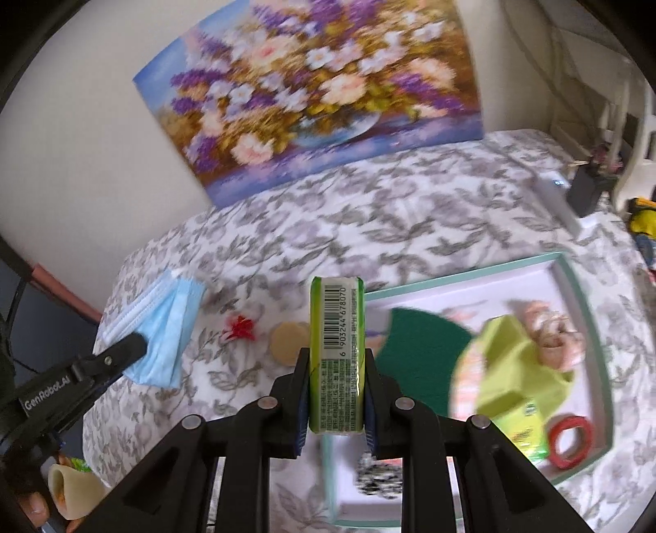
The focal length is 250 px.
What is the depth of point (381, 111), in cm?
35.1
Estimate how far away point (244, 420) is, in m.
0.069
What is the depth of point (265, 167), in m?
0.445
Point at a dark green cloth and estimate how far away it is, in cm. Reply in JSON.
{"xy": [418, 349], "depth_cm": 17.2}
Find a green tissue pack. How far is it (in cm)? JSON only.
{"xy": [336, 357], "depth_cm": 9.5}
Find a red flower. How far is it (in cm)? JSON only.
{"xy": [242, 328], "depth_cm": 31.0}
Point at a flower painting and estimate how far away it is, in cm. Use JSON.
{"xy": [316, 90], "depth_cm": 32.6}
